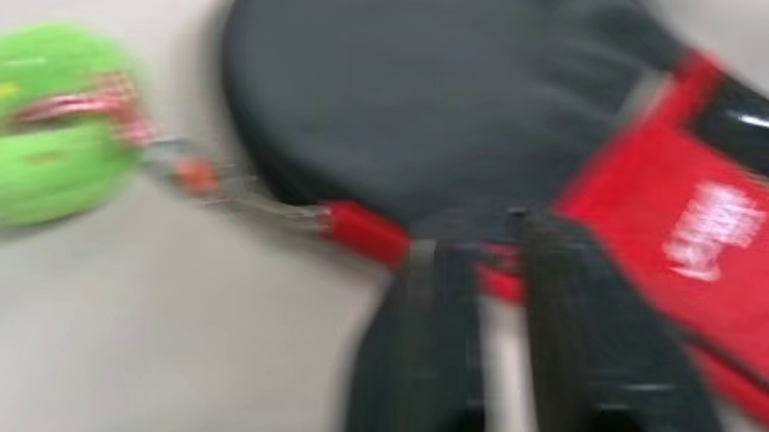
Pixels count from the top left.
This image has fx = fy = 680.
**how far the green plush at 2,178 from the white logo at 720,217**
20.3 centimetres

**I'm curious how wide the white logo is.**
1.6 centimetres

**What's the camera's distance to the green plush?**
18.1 centimetres

